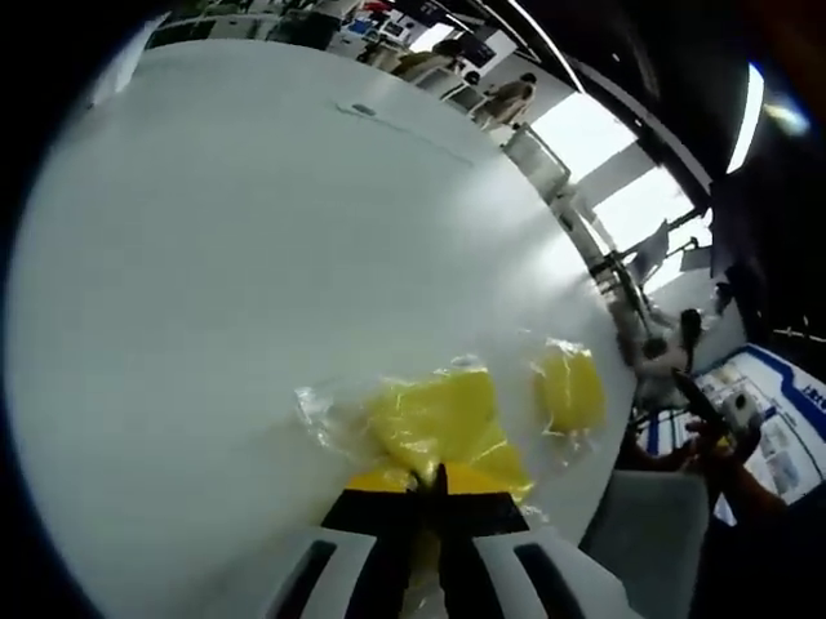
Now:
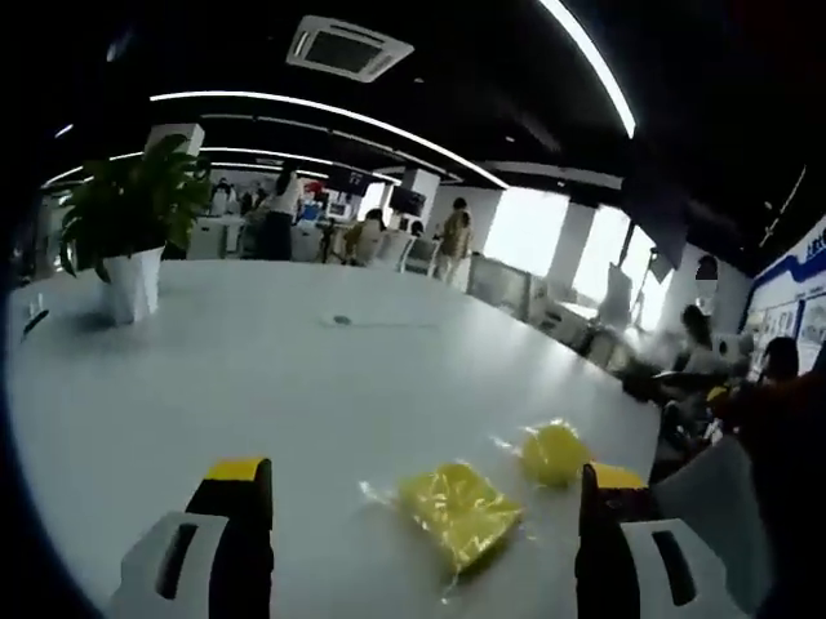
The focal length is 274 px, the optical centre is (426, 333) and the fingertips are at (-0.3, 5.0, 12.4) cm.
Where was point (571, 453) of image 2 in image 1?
[591, 400]
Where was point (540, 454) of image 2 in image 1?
[565, 391]
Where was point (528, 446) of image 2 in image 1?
[554, 370]
